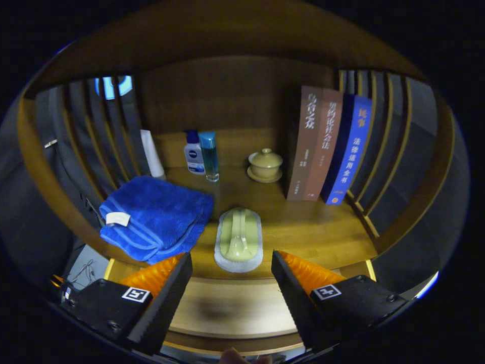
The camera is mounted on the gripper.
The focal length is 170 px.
Prompt: Check whether the brush at pixel 238,240 measures more than 4 cm from side to side. Format: JSON
Response: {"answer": true}

Prompt: distance from the worktop at pixel 309,227 to the brush at pixel 238,240, in cm? Format: JSON
Response: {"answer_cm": 15.0}

Prompt: Compute the depth of the worktop at pixel 309,227 in camera coordinates. [cm] Format: JSON
Response: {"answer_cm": 27.8}

